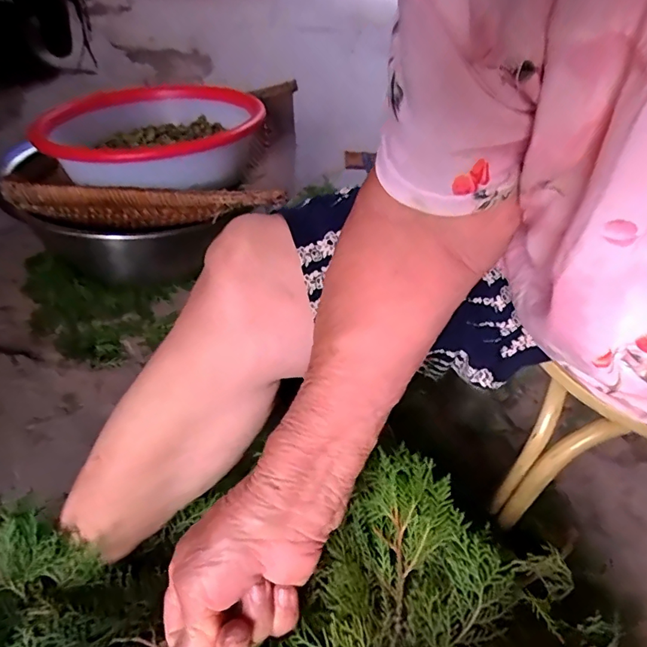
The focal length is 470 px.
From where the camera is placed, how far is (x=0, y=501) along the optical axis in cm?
53.8

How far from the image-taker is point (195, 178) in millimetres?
763

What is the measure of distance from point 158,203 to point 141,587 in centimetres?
47.7

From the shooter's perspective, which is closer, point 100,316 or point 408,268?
point 408,268

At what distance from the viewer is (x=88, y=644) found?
314 millimetres

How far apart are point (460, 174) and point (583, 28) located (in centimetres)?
7.8

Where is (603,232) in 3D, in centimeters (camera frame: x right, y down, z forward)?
(11.6, -3.8, 19.5)

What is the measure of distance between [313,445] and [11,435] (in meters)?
0.527

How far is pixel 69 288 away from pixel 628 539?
0.862 metres

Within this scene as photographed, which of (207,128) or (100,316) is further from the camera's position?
(207,128)

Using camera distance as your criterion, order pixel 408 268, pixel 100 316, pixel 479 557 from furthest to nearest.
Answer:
pixel 100 316 → pixel 479 557 → pixel 408 268

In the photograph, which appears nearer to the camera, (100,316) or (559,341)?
(559,341)

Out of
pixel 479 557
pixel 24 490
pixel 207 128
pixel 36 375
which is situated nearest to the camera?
pixel 479 557

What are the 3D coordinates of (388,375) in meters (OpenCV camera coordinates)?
(0.037, 0.030, 0.268)

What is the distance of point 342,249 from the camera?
291mm

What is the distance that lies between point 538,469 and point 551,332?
8.41 inches

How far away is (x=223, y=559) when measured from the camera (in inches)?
9.74

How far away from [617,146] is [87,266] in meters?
0.778

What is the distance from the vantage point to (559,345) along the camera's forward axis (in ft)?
0.843

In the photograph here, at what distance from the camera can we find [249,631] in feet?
0.860

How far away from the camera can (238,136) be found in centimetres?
71.6

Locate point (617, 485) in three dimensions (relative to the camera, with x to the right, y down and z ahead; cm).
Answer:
(37.8, 20.8, 60.3)

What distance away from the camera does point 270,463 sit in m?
0.257
